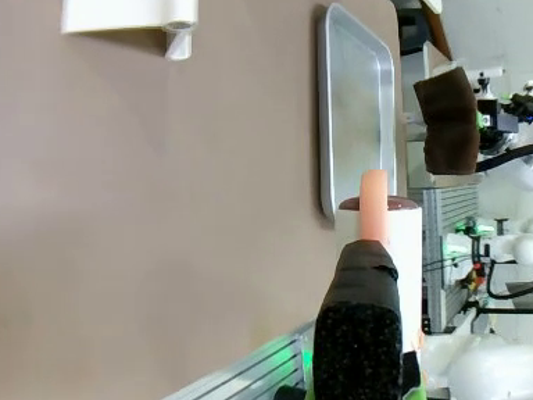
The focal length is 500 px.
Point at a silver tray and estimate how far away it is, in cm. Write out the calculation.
Location: (356, 65)
Edge pixels: (355, 18), (358, 189)
Size in the image = sqrt((358 - 355)**2 + (189 - 18)**2) = 171 px
Physical size ~ 30.1 cm
Depth = focal length * physical size / size in the image = 500 * 30.1 / 171 = 88.0 cm
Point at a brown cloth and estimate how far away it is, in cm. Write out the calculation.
Location: (449, 106)
Edge pixels: (441, 73), (456, 174)
Size in the image = sqrt((456 - 441)**2 + (174 - 73)**2) = 102 px
Physical size ~ 14.9 cm
Depth = focal length * physical size / size in the image = 500 * 14.9 / 102 = 73.0 cm
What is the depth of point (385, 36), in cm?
101.7
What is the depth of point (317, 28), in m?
0.74
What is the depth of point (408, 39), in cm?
348.1
